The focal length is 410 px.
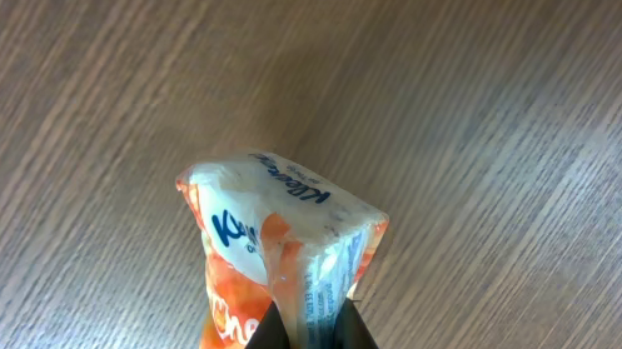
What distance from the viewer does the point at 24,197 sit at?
13.9cm

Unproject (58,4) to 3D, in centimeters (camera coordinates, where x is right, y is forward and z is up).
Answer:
(-8.3, 13.1, 5.6)

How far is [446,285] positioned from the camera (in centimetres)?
16.2

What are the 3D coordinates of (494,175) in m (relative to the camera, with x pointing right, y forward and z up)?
(0.072, 0.157, 0.000)

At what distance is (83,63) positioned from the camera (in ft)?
0.441

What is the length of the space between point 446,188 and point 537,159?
1.53 inches

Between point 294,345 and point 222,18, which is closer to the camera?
point 294,345

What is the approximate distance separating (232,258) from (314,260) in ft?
0.110

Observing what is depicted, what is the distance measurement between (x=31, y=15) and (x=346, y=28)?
104 mm

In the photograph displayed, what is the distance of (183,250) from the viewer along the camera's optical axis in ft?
0.485

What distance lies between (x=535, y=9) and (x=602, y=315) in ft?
0.430

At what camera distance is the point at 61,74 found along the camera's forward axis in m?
0.134

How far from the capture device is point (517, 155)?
0.516 feet

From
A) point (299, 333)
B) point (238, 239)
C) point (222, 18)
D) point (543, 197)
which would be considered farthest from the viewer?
point (543, 197)

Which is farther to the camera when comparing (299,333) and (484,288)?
(484,288)

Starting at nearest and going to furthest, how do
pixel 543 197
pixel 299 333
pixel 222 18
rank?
pixel 299 333, pixel 222 18, pixel 543 197

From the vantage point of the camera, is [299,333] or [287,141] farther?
[287,141]

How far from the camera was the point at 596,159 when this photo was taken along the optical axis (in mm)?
161

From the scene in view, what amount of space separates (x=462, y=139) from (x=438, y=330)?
0.078m

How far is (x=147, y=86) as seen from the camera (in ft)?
0.453

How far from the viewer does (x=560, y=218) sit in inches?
6.42

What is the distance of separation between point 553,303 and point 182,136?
16.3 cm

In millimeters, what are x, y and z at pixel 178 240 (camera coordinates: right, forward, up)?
(-48, 147, -24)
